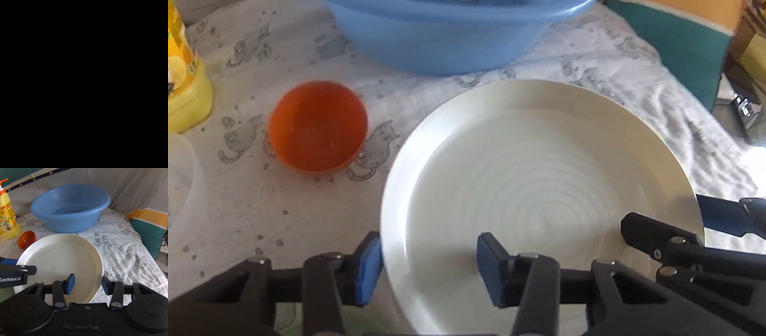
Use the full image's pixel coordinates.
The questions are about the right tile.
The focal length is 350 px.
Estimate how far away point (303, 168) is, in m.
0.213
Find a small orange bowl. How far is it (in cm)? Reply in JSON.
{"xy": [317, 127], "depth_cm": 23.8}
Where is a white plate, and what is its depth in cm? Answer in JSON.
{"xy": [543, 160], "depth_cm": 18.7}
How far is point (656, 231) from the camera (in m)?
0.143
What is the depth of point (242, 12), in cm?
30.4
